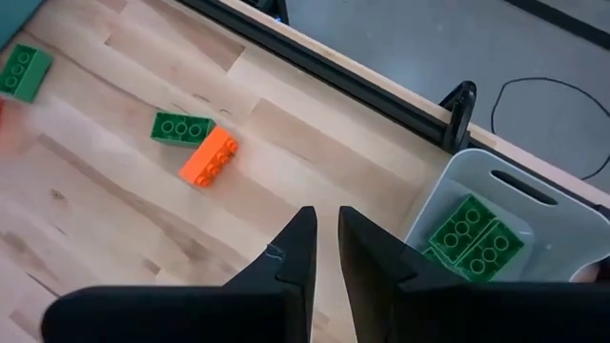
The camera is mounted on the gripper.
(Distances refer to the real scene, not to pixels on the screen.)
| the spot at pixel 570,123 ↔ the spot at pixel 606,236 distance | 1226 mm |
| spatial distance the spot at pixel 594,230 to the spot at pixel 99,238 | 477 mm |
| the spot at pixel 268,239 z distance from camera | 331 mm |
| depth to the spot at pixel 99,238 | 342 mm |
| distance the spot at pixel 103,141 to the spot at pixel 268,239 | 229 mm |
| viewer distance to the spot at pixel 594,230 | 255 mm |
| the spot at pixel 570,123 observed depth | 1173 mm |
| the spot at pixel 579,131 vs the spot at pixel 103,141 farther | The spot at pixel 579,131 |
